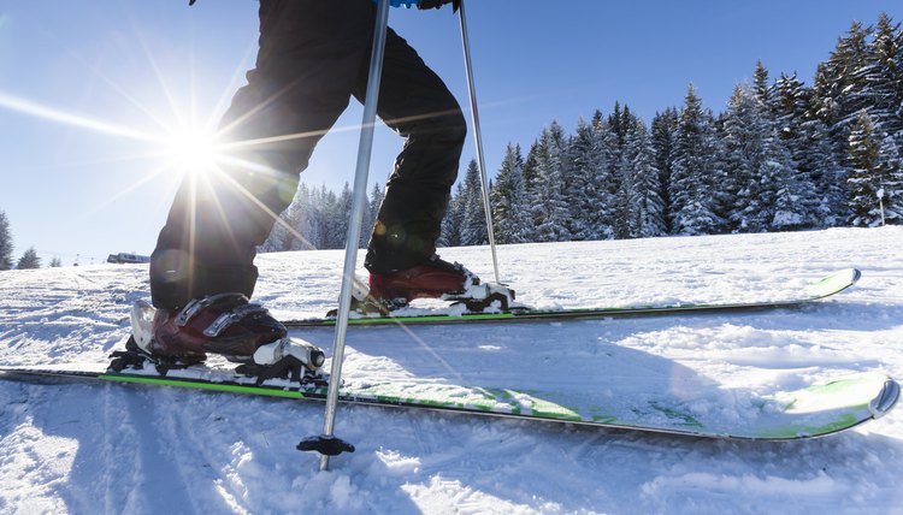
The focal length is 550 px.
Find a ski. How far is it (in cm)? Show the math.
Pixel: (601, 312)
Edge pixels: (288, 326), (861, 273)
Size in pixels = √((861 - 288)² + (326 - 273)²) = 575 px
Real size ≈ 117.9 cm
Depth = focal length · real size / size in pixels = 550 · 117.9 / 575 = 112.8 cm
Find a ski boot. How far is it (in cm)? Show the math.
Pixel: (216, 337)
Edge pixels: (134, 332), (322, 351)
Size in pixels = √((322 - 134)² + (351 - 332)²) = 189 px
Real size ≈ 28.4 cm
Depth = focal length · real size / size in pixels = 550 · 28.4 / 189 = 82.6 cm
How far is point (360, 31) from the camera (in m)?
0.901
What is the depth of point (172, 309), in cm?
86.3
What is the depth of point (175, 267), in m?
0.858
